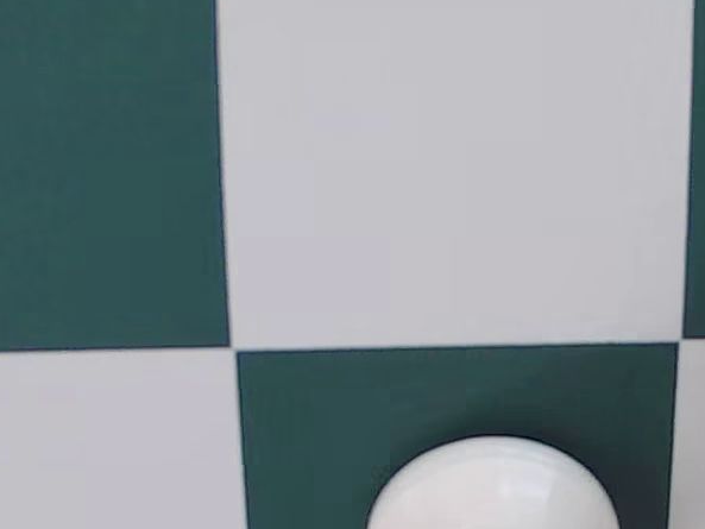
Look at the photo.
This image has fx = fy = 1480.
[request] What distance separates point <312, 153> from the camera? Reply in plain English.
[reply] It's 12.1 centimetres away.
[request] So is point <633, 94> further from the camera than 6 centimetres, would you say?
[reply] yes
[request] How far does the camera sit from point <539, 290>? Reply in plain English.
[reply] It's roughly 12.4 centimetres from the lens.
